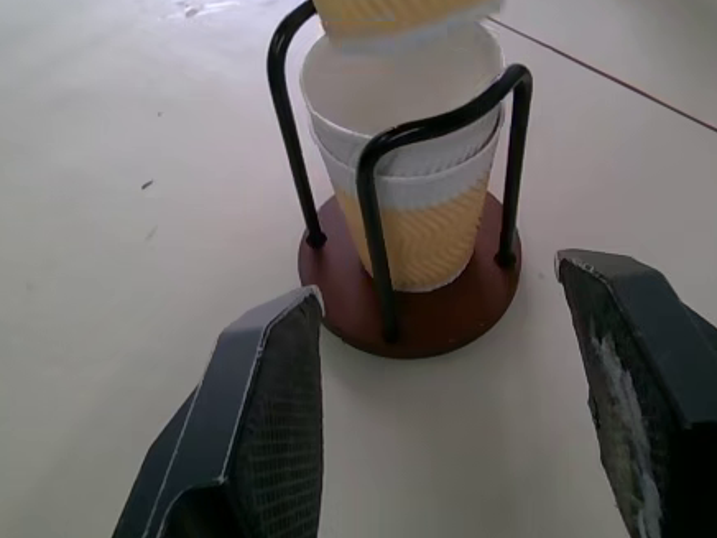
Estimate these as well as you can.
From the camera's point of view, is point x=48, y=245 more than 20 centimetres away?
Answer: Yep.
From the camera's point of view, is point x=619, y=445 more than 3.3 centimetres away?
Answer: Yep.
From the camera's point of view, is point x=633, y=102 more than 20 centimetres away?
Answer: Yep.
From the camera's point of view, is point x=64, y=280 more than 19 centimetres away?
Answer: Yep.
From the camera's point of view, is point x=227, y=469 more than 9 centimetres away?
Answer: Nope.
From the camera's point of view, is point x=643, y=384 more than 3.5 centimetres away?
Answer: Yep.
